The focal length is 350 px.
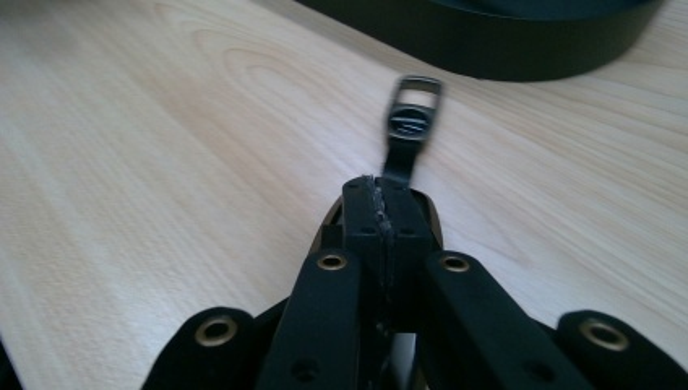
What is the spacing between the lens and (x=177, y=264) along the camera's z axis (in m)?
0.121

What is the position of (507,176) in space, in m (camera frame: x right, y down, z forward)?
(0.062, -0.007, 0.134)

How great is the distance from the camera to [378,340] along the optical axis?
78mm

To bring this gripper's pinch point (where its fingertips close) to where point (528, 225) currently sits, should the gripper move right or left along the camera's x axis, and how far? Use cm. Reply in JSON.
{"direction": "right", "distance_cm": 5.5}

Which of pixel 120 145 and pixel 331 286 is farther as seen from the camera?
pixel 120 145

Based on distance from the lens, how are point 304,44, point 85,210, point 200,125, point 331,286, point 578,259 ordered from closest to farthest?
point 331,286, point 578,259, point 85,210, point 200,125, point 304,44

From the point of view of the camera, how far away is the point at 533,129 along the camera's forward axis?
14.5cm

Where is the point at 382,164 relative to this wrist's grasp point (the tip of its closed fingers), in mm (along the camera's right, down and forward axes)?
(6, -18, 27)

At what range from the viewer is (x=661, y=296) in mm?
107

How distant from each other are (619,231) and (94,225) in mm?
188

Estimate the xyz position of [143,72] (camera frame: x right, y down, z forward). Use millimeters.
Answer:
(-104, -64, 182)

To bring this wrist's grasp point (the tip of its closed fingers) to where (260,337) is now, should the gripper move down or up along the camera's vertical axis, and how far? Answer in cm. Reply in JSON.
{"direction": "down", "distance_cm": 1.8}

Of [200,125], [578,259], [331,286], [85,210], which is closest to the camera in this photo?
[331,286]

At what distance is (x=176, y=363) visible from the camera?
0.052 meters

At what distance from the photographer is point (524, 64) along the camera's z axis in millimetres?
152

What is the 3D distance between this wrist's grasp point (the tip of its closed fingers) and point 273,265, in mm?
37

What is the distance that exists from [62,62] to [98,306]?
15.2cm

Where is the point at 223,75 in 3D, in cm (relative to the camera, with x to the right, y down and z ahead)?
(-6.0, -6.0, 17.6)

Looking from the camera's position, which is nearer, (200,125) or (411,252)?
(411,252)

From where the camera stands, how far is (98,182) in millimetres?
143

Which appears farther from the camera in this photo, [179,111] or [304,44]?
[304,44]

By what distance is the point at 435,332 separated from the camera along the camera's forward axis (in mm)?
65

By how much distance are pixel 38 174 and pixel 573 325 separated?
19.2cm

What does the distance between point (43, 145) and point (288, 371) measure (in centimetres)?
17.4

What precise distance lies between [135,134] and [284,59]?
0.079m

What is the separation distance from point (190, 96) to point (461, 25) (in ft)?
0.417

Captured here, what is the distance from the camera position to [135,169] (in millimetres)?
146
